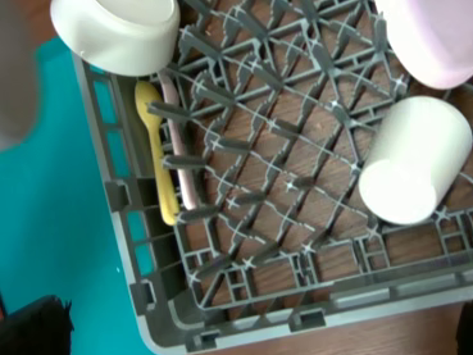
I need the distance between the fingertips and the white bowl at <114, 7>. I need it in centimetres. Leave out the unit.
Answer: 33.7
